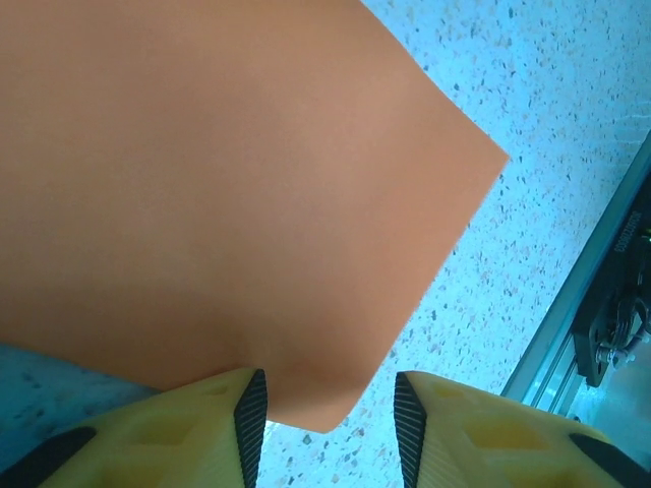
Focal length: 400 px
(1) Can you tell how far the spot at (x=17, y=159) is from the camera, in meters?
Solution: About 0.061 meters from the camera.
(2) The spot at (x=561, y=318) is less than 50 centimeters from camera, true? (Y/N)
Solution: Y
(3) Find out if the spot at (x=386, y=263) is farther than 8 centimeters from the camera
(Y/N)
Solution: Y
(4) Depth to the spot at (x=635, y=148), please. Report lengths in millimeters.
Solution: It's about 293 millimeters away.
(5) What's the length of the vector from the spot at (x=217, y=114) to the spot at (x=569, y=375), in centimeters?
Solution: It's about 28.4 centimeters.
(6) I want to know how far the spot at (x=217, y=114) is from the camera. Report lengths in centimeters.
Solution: Its depth is about 8.0 centimeters.
